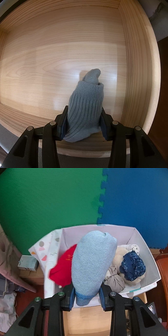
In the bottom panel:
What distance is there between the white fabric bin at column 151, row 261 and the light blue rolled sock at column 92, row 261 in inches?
10.4
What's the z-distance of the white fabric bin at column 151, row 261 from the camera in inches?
8.1
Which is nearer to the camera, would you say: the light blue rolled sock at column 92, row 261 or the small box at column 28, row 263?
light blue rolled sock
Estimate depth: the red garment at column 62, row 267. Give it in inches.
5.9
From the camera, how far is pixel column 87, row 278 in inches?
3.1
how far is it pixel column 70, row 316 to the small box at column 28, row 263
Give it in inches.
20.1
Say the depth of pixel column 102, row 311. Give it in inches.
11.7
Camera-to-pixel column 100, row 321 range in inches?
10.4
